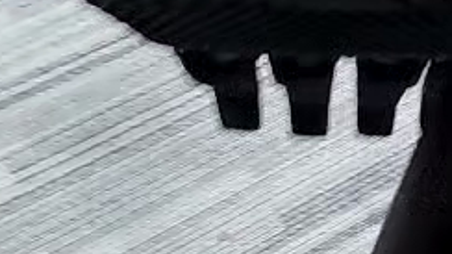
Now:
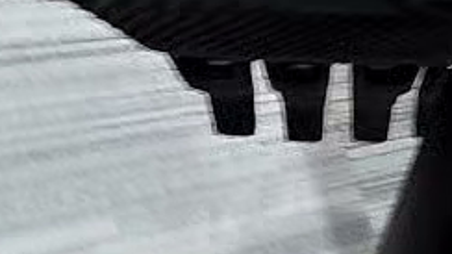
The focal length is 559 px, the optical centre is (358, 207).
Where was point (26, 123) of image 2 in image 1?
[151, 103]
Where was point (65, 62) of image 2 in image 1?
hidden
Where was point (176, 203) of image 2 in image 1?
[300, 139]
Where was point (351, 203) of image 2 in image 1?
out of view
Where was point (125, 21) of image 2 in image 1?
on the gripper
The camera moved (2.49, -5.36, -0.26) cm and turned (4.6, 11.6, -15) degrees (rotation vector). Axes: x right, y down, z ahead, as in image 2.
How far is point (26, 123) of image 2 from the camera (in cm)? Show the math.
In image 1: (151, 103)
Lens distortion: small
Corrected for the turn = (151, 103) rotated by (-4.6, -11.6, 15) degrees = (48, 71)
Disparity in y = 71 - 123 = -52 px
Pixels from centre = 71 - 207 = -136 px
Depth = (focal length · move down - pixels from centre · move ahead) / disparity = (559 · (-5.36) - (-136) · (-0.26)) / (-52) = (-2996.24 - 35.36) / (-52) = -3031.6 / (-52) = 58.3 cm
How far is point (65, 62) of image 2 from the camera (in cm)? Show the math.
In image 1: hidden, so can't triangulate
Depth by eye ≈ 62.4 cm
